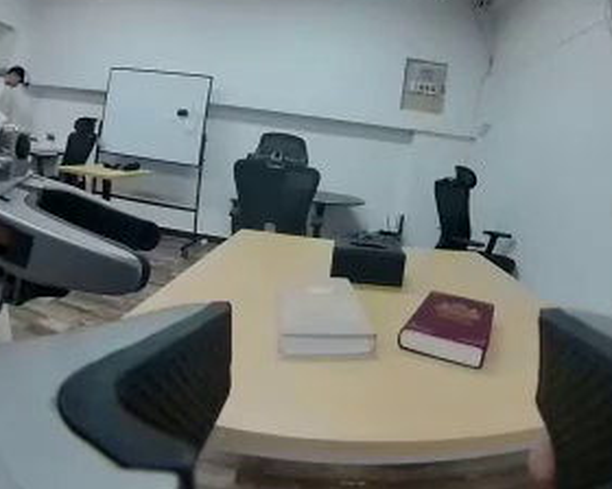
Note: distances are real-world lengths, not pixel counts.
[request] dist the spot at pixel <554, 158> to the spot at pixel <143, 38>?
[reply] About 4.02 metres
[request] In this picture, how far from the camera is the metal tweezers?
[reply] Not in view
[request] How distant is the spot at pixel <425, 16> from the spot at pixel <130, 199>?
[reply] About 3.65 metres
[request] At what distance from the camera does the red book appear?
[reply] About 0.59 metres
